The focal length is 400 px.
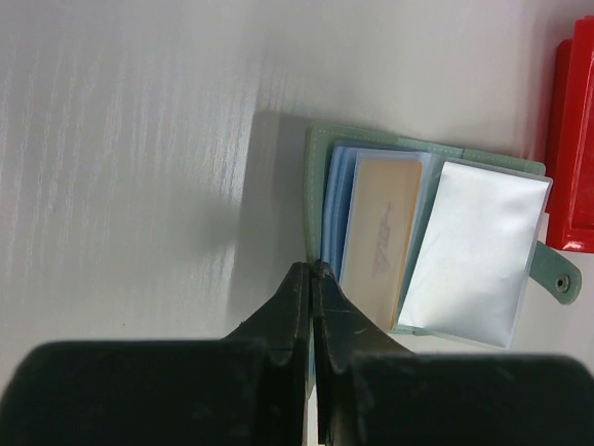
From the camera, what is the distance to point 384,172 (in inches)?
6.25

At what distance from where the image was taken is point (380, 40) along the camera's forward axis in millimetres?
163

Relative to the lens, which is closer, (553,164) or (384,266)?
(384,266)

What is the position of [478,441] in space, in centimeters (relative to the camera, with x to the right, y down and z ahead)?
(1.3, 1.6, 2.9)

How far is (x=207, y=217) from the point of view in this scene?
0.502 ft

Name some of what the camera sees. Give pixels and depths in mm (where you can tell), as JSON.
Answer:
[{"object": "card holder", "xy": [315, 179], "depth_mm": 146}, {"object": "clear sleeve", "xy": [477, 251]}]

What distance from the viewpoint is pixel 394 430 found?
0.097ft

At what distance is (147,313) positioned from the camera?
154mm

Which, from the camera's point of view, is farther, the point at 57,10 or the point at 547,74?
the point at 547,74

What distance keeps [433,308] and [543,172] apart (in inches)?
3.87

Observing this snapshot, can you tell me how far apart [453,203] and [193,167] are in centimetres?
12.6

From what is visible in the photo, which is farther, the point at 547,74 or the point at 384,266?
the point at 547,74

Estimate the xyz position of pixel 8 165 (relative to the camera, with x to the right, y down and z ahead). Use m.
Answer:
(-0.085, -0.017, 0.120)

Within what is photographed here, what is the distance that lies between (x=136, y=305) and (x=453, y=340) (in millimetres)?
167

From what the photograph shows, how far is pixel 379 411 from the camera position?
0.030 metres

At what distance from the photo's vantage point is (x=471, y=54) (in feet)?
0.615

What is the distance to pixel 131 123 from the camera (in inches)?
5.18

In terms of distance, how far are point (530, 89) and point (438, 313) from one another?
0.435 ft
